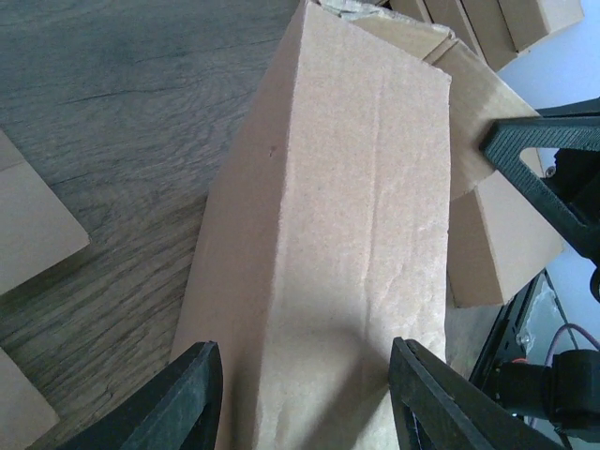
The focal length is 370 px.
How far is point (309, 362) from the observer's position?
83 millimetres

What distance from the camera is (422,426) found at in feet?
0.23

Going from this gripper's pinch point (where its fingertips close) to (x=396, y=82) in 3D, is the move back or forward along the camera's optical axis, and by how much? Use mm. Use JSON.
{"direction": "forward", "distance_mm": 20}

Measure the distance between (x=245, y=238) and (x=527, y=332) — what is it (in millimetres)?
613

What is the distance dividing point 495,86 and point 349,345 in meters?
0.12

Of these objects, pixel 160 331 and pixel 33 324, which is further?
pixel 160 331

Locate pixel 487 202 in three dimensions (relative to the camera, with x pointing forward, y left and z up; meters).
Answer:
(0.430, -0.217, 0.030)

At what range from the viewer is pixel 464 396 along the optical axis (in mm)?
62

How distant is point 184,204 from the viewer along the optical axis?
0.857ft

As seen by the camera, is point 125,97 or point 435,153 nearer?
point 435,153

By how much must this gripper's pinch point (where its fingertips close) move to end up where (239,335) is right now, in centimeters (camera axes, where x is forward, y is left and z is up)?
(0.1, 1.7, 0.7)

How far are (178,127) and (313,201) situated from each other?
8.32 inches

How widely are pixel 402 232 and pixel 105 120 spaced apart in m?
0.22

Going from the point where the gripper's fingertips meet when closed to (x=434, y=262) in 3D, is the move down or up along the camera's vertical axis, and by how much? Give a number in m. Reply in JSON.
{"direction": "up", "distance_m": 0.024}

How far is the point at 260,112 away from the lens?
0.13m

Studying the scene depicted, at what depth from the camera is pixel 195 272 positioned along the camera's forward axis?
0.712ft

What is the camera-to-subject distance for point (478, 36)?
1.304ft

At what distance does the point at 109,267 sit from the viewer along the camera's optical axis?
0.22 m

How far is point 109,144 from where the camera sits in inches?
9.30

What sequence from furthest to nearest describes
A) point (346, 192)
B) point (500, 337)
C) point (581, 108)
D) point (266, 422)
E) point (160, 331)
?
point (500, 337) > point (160, 331) > point (581, 108) > point (346, 192) > point (266, 422)

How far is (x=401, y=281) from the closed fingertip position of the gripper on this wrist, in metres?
0.03

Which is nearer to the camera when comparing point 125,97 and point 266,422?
point 266,422

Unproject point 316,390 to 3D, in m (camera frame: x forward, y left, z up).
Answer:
(0.083, -0.003, -0.037)

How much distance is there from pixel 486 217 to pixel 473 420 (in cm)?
41.3

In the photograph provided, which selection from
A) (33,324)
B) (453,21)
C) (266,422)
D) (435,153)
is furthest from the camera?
(453,21)

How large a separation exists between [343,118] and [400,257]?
0.04 metres

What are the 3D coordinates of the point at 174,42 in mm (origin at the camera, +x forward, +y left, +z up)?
(280, 99, 143)
